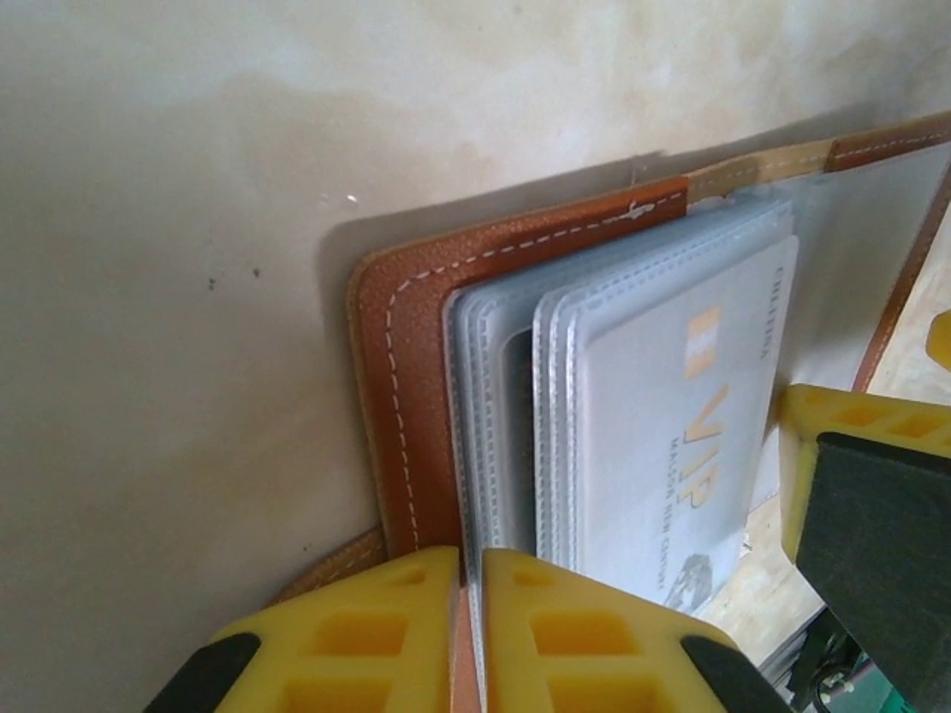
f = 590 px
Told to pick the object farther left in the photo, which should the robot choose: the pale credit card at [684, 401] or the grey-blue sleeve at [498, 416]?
The grey-blue sleeve.

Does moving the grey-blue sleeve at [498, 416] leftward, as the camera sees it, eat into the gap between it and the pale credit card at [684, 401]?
No.

